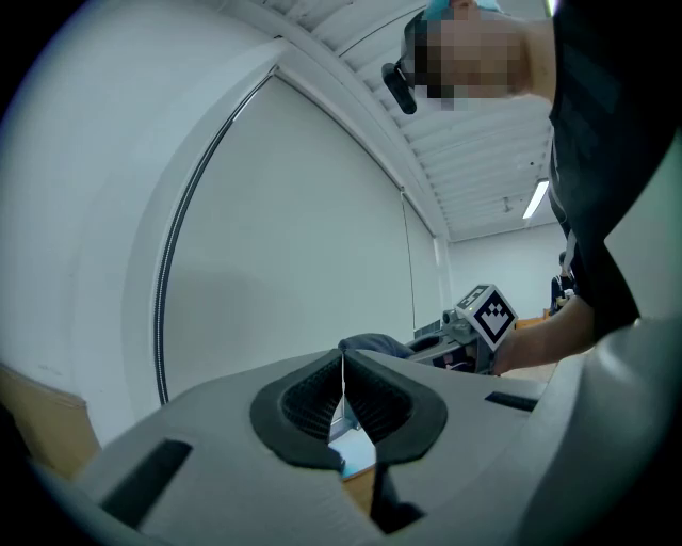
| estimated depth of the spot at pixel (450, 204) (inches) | 100.5 |
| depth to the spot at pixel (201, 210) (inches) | 15.3 |
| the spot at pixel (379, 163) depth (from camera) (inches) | 60.4 |
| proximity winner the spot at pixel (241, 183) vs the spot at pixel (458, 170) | spot at pixel (241, 183) |
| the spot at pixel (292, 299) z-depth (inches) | 23.3 |
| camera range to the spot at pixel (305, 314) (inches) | 24.5 |
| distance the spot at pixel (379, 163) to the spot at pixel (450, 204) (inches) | 76.2 |
